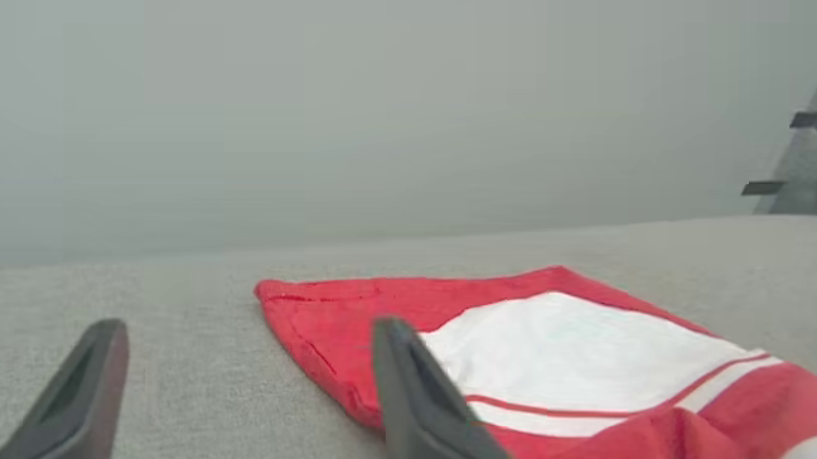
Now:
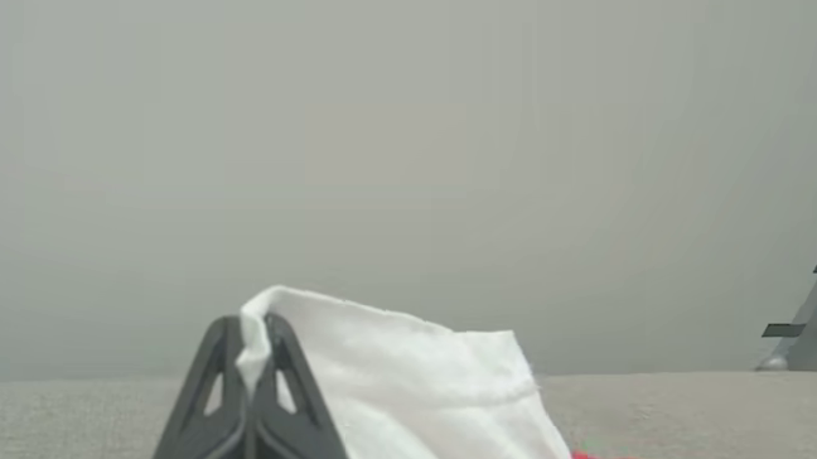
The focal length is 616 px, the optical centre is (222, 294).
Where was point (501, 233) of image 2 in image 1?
[480, 108]
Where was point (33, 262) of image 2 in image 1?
[31, 170]
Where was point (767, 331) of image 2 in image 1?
[746, 189]
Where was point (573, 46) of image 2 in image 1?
out of view
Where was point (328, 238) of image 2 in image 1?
[313, 124]
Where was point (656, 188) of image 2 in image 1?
[630, 51]
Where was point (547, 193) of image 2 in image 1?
[523, 63]
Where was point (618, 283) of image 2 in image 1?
[597, 150]
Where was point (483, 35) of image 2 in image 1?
out of view
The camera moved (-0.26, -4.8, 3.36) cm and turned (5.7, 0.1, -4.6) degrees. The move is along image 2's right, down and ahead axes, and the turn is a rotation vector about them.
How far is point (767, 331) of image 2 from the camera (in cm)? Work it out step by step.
In image 1: (746, 189)
Lens distortion: too large to triangulate
Depth by eye ≈ 75.2 cm
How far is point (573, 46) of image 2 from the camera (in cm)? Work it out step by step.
In image 1: out of view, so can't triangulate
Depth by eye ≈ 54.4 cm
